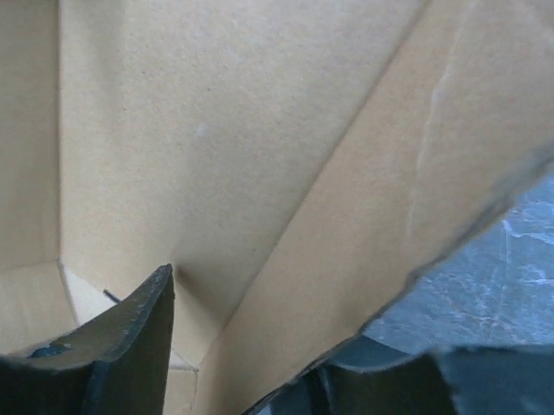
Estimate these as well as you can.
The TCP must translate sideways to align with the box seen at (276, 145), by sixteen millimetres right.
